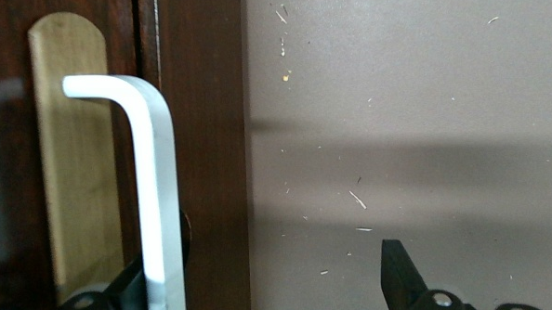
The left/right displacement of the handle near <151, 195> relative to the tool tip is 4 centimeters left.
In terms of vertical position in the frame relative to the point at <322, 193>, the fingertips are further down.
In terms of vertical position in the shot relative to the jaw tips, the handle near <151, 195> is further up.
